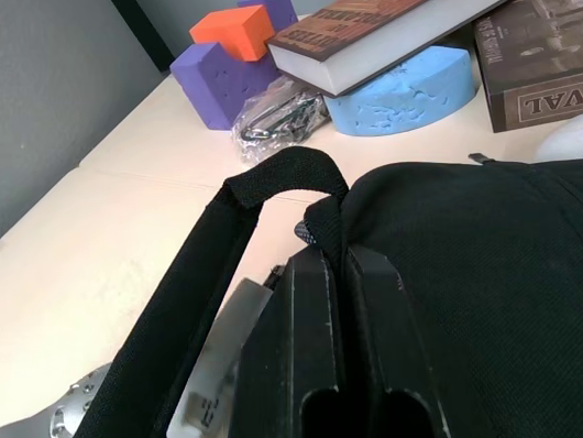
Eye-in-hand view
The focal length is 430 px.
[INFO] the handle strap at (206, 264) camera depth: 10.1 cm
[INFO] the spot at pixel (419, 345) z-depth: 6.2 cm
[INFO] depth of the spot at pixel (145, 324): 8.7 cm
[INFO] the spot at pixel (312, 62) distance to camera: 38.7 cm
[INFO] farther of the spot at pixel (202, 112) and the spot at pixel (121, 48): the spot at pixel (121, 48)
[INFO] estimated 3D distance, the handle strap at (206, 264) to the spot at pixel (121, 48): 80.5 cm
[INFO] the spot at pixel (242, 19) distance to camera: 48.4 cm
